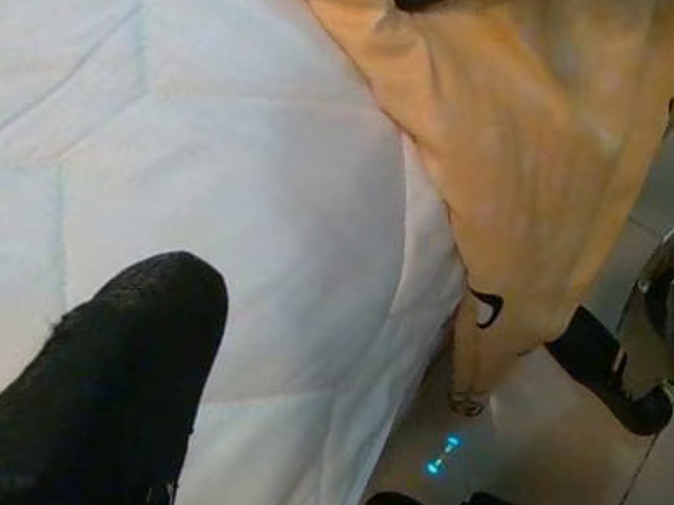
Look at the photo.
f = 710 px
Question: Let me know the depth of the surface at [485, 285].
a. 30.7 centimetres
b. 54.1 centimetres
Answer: a

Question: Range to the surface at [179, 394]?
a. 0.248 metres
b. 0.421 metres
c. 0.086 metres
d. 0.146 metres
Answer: c

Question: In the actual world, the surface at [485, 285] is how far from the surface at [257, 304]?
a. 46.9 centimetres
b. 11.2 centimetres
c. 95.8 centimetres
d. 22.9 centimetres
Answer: b

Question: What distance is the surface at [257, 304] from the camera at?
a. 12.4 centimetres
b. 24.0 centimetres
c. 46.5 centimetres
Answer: b

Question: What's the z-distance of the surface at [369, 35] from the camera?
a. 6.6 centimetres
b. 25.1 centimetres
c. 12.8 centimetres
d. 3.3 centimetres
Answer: b

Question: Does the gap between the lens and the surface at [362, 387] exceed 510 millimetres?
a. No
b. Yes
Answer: a

